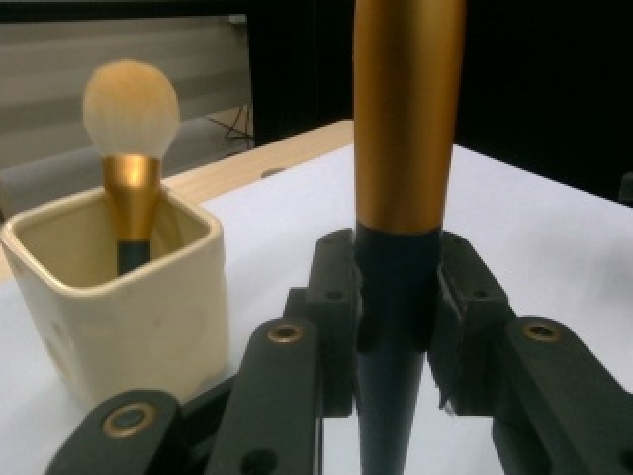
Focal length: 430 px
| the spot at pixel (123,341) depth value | 7.9 inches |
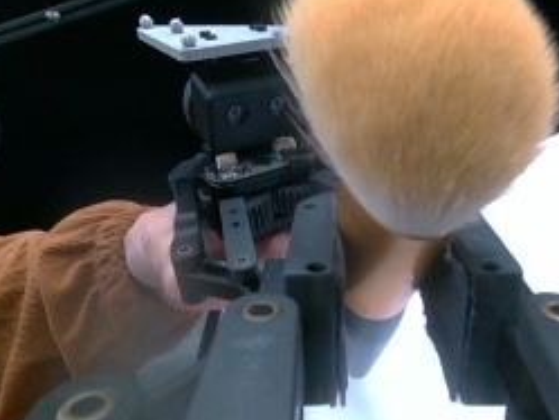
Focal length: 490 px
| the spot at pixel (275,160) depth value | 8.7 inches |
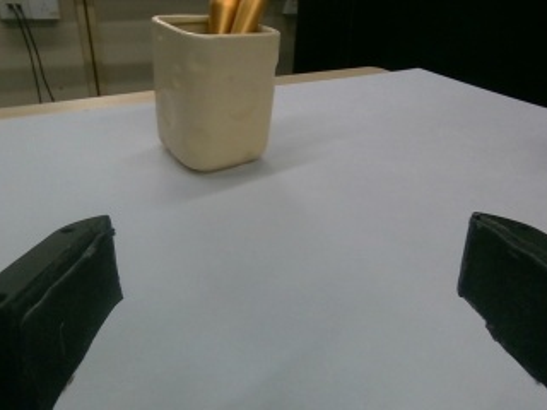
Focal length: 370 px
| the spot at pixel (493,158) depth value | 15.9 inches |
